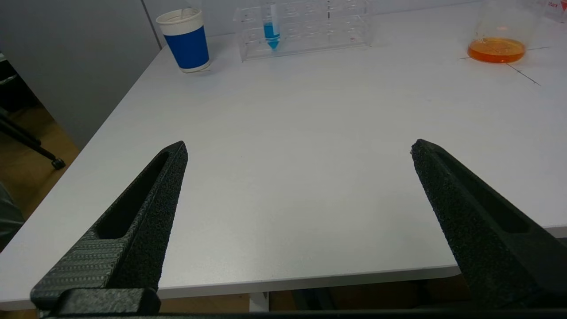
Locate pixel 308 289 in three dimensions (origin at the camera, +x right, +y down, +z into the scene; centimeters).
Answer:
(2.2, 10.7, 23.1)

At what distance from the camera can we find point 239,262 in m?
0.233

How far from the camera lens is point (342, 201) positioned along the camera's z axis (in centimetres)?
26.3

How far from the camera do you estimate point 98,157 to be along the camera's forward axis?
0.361m

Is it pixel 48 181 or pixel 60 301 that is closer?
pixel 60 301

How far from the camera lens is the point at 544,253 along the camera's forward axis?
2.61 inches

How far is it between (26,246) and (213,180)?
0.187 m

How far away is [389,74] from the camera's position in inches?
16.44

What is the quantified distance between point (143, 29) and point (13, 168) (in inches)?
63.76

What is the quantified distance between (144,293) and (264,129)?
303mm

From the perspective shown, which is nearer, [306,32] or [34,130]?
[306,32]

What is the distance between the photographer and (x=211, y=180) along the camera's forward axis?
0.306 m

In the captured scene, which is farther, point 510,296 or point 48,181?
point 48,181

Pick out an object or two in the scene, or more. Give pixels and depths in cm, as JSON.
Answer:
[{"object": "blue tube", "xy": [271, 26], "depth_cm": 50.2}]

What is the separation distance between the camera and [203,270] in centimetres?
23.2

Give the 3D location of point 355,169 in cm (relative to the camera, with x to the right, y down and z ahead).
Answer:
(7.6, 1.2, 29.0)

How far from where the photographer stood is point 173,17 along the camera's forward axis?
19.55 inches

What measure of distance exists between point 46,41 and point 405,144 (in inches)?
35.82
